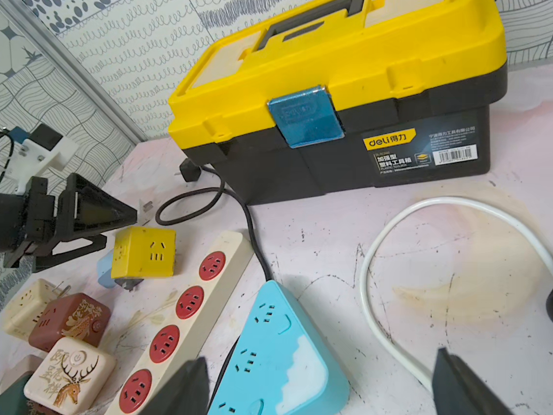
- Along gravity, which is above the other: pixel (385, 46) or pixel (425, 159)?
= pixel (385, 46)
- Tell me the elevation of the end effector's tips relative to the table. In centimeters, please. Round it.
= 20
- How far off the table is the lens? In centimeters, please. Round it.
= 30
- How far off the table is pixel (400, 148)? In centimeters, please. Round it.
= 6
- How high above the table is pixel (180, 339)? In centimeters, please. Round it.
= 3
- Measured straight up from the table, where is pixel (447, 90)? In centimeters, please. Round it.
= 12
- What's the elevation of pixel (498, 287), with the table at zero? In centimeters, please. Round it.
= 0
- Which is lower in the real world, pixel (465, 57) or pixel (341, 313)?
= pixel (341, 313)
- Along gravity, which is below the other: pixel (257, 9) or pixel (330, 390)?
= pixel (330, 390)
